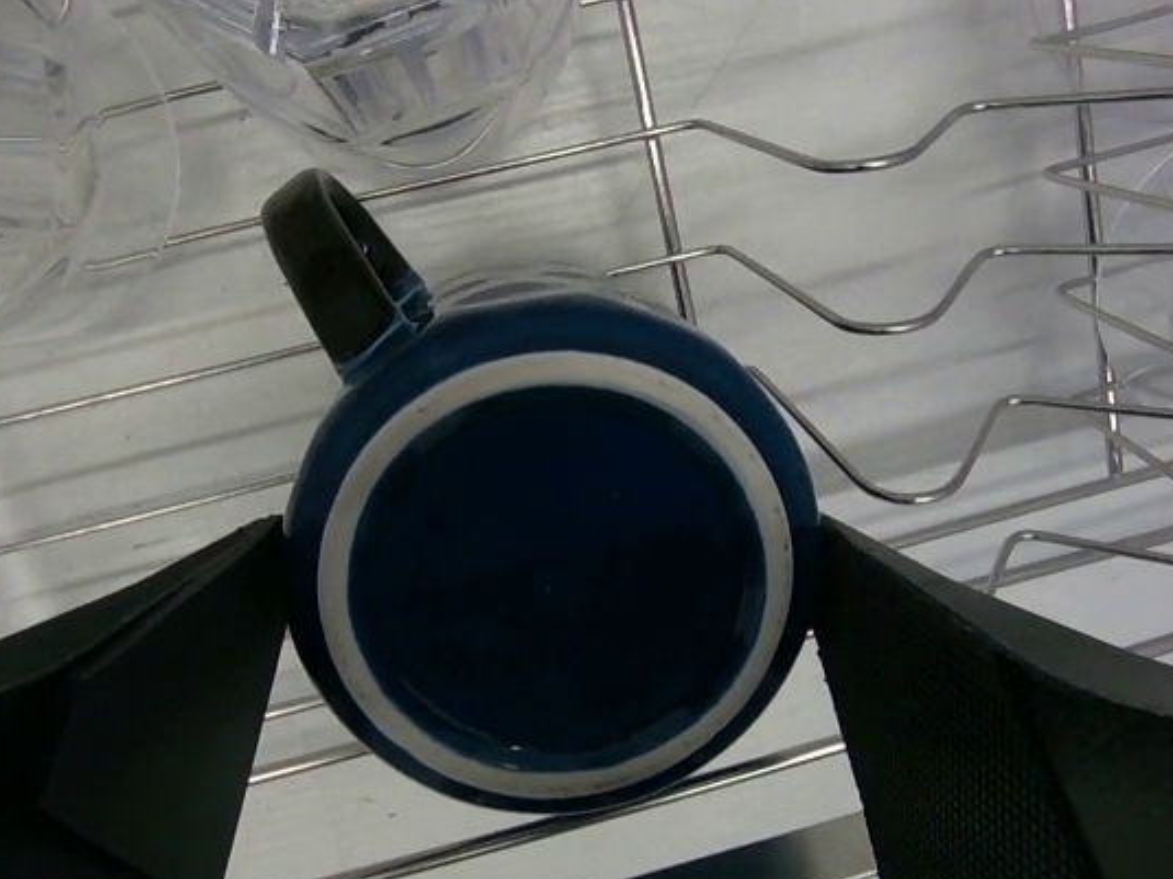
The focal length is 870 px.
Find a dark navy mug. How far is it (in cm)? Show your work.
Position in the image: (549, 522)
Edge pixels: (292, 500), (806, 468)
Size in pixels = sqrt((806 - 292)**2 + (500 - 468)**2) = 515 px
Physical size ~ 7.4 cm
Distance from the camera = focal length * physical size / size in pixels = 870 * 7.4 / 515 = 12.5 cm
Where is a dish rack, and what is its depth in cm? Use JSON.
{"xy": [1110, 483], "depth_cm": 26.1}
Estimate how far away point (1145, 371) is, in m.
0.250
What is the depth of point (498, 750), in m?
0.127
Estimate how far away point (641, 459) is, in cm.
12.0
